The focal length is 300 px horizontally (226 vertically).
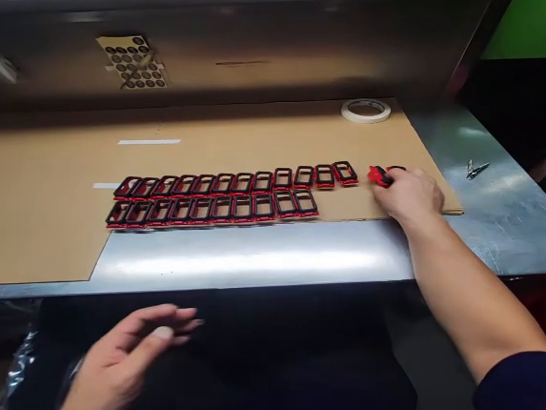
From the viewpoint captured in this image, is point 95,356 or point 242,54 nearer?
point 95,356

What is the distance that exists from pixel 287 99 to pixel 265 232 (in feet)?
1.439

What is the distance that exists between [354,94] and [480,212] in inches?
17.16

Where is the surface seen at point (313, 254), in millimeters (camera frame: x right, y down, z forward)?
(59, 93, 429)

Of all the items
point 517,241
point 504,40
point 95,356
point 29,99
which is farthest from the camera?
point 29,99

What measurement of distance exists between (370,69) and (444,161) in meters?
0.313

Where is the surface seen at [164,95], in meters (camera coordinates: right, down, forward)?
(-0.238, -0.322, 0.674)

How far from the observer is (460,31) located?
1.742 ft

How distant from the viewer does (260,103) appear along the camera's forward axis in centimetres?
70.9

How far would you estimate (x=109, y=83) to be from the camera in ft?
2.190

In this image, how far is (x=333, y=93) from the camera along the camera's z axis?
66.9cm

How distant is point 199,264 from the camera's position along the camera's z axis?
0.434m

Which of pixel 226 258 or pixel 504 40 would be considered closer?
pixel 226 258

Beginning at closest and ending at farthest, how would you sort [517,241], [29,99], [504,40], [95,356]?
[95,356]
[517,241]
[504,40]
[29,99]

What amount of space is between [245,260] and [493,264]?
343mm

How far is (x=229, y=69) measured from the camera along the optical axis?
0.635 metres

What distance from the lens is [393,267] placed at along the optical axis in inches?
16.27

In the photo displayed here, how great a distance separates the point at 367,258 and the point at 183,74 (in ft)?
2.010

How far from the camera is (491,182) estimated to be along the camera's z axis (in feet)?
1.623

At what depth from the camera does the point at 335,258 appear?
0.423 metres

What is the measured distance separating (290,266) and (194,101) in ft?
1.774

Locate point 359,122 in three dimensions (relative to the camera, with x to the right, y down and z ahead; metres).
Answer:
(0.189, -0.237, 0.635)

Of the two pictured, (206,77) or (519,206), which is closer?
(519,206)
